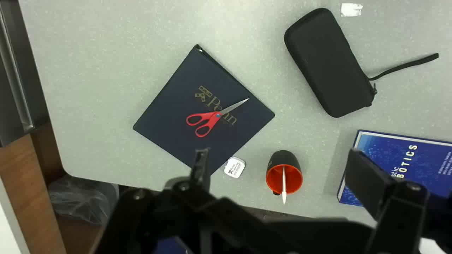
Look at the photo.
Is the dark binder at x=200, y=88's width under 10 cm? no
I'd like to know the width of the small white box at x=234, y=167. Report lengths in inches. The span of the small white box at x=234, y=167 from edge to edge is 2 in.
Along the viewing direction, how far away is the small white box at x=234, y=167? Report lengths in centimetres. Measured from the camera, the small white box at x=234, y=167 is 74 cm away.
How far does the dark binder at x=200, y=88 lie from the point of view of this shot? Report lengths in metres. The camera sees the dark binder at x=200, y=88 at a depth of 0.64 m.
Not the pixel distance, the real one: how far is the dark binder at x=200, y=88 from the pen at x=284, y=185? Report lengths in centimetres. Taking depth into account, the dark binder at x=200, y=88 and the pen at x=284, y=185 are 32 cm apart.
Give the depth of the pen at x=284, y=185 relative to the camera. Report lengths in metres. Measured from the camera, the pen at x=284, y=185 is 0.65 m away.
